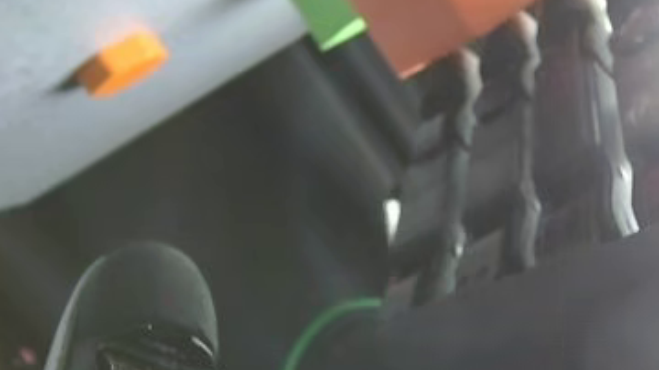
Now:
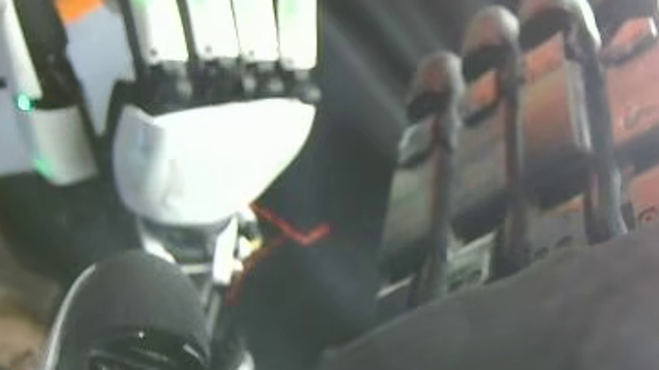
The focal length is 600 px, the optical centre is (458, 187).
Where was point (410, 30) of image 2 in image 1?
[397, 92]
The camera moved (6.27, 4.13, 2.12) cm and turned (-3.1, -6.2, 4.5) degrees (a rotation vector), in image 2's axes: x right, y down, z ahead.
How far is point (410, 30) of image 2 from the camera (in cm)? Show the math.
Match in image 1: (397, 92)
Lens distortion: small
Without the rotation = (397, 92) rotated by (3.1, 6.2, -4.5) degrees = (453, 62)
Disparity in x = 453 - 410 = 43 px
Pixels from centre = 453 - 458 = -5 px
Depth = (focal length * move right - pixels from centre * move ahead) / disparity = (600 * 6.27 - (-5) * 2.12) / 43 = (3762 - (-10.6)) / 43 = 3772.6 / 43 = 87.7 cm
